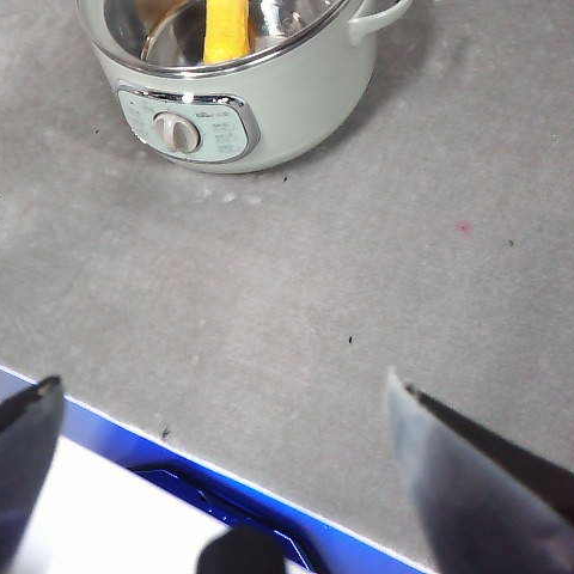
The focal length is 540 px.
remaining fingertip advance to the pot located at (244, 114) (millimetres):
317
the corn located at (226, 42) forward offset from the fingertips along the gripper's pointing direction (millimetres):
396
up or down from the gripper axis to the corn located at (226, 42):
up
